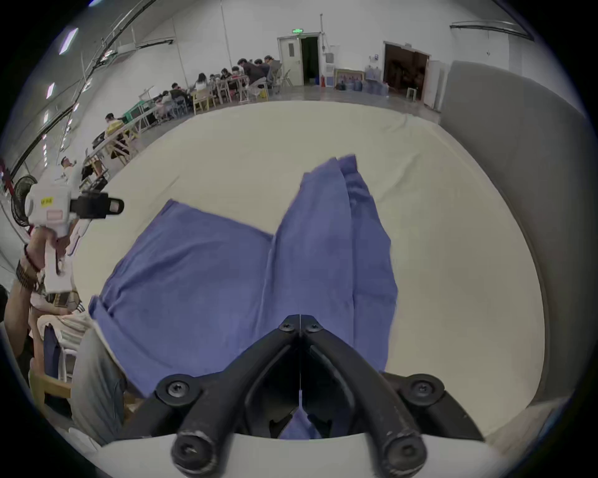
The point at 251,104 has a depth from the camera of 39.7 inches.
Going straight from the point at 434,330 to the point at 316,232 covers 9.3 inches.
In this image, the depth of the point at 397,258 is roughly 9.9 inches.
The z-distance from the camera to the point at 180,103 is 140.2 inches.
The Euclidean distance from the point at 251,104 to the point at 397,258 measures 53.1 inches.
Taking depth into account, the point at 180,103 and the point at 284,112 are 226.7 inches apart.
